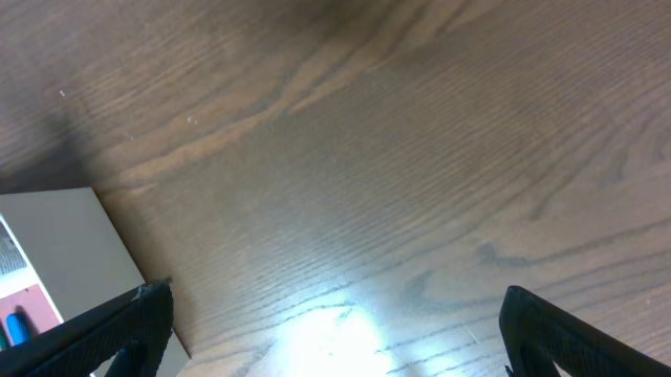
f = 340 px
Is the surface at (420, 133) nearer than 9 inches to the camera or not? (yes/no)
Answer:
No.
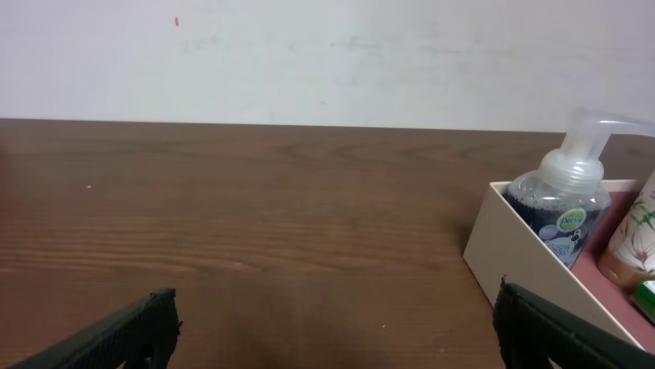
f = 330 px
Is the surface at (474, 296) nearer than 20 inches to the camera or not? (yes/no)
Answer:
Yes.
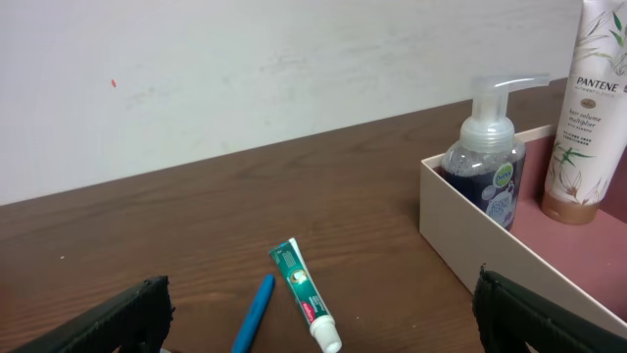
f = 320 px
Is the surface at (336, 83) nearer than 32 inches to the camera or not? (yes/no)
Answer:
Yes.
